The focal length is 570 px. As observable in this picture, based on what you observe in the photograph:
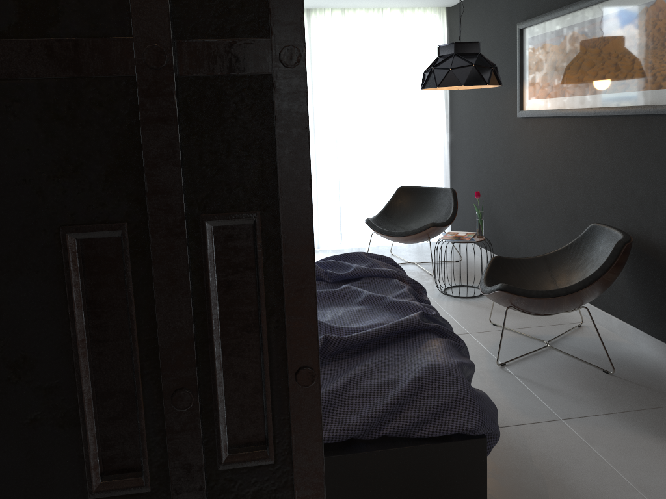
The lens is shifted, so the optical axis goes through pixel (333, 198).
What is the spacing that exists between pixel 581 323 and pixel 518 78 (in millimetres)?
1927

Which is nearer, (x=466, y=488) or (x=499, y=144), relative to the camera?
(x=466, y=488)

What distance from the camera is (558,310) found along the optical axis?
309 cm

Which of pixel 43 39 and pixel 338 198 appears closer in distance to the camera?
pixel 43 39

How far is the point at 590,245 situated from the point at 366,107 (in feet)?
10.2

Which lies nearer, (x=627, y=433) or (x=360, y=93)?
(x=627, y=433)

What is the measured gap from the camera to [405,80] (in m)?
6.06

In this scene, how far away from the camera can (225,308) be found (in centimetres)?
61

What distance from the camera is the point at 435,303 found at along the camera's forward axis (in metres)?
4.23

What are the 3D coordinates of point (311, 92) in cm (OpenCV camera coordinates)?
(-22, -108, 588)

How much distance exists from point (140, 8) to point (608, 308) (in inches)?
146

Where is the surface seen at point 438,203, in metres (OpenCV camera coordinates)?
(1.01, 0.05, 5.51)

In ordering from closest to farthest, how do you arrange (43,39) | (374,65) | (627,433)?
(43,39)
(627,433)
(374,65)

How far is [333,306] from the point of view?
2628 mm

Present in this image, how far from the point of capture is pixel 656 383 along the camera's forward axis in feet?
9.43

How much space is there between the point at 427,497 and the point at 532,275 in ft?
6.73

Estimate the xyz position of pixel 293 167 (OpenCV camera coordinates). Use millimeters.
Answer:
(-40, -32, 591)

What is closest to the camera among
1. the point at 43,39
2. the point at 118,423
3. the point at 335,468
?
the point at 43,39

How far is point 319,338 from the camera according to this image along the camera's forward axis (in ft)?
6.88

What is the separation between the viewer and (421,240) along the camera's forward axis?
5078 millimetres

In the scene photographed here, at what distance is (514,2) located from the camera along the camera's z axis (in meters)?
4.59

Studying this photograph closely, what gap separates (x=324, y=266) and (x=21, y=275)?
8.38ft

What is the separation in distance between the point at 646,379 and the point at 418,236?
7.57ft
